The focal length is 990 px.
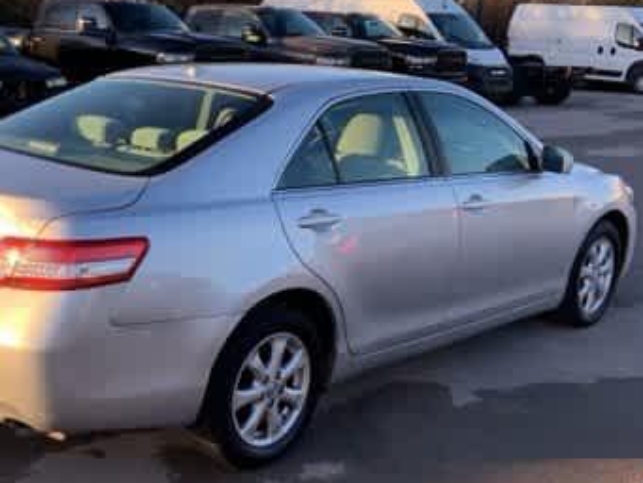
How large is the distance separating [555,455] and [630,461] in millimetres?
312

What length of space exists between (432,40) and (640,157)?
840cm

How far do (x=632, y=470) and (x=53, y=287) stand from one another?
2538 mm

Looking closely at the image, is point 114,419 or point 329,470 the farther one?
point 329,470

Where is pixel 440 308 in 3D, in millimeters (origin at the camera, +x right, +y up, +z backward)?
(542, -309, -4662)

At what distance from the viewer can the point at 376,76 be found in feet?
15.4

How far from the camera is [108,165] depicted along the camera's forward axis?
373 centimetres

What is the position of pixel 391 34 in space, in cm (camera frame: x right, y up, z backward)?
(153, 461, -2248)

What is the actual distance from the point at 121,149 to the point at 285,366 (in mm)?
1082

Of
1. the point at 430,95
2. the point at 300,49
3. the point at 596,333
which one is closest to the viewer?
the point at 430,95

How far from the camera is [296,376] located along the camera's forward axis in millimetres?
3991

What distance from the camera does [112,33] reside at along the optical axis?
15.7m

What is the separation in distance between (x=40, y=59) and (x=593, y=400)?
13.8 m

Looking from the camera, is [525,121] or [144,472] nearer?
[144,472]

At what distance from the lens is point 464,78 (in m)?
21.3

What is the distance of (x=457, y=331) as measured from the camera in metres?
4.84

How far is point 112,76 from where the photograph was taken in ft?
15.8

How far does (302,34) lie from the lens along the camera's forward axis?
19.7 metres

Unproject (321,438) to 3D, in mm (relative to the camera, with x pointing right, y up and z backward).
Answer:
(-2, -842, -4260)

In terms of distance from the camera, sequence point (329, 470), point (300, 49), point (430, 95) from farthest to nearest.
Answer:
point (300, 49) > point (430, 95) > point (329, 470)

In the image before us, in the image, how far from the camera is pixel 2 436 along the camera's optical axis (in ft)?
12.9

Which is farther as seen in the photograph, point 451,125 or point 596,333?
point 596,333

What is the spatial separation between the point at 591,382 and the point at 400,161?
1649 millimetres
